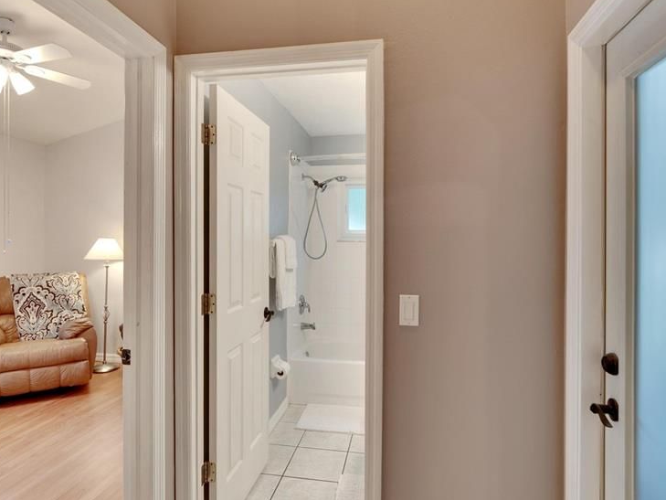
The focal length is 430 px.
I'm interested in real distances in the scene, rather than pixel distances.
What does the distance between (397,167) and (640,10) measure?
0.75 m

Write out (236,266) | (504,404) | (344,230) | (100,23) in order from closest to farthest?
(100,23)
(504,404)
(236,266)
(344,230)

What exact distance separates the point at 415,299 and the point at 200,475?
1.13 meters

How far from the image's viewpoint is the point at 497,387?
1.44 m

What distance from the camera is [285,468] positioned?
8.36ft

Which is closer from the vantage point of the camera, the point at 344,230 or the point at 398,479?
the point at 398,479

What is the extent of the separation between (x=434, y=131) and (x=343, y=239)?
9.75 feet

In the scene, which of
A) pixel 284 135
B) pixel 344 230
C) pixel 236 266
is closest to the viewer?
pixel 236 266

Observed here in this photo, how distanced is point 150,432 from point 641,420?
1.50m

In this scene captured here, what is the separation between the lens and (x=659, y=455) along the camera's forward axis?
105cm

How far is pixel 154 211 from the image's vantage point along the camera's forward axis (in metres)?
1.49

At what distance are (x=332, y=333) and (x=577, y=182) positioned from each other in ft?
11.1

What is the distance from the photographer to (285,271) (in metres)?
3.18

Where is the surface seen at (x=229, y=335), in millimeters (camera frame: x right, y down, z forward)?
(-466, 380, 1972)

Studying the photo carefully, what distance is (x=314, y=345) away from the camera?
4325 millimetres

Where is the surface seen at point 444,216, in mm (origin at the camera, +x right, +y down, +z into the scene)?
(376, -116, 1438)

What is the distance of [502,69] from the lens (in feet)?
4.54

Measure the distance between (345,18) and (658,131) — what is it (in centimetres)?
101

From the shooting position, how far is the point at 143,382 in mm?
1516

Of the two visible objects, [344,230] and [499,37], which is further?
[344,230]

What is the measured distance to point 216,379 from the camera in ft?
6.09

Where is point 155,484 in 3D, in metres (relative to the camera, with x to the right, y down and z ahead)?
(-0.62, 0.82, 1.56)

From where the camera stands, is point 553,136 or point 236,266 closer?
point 553,136
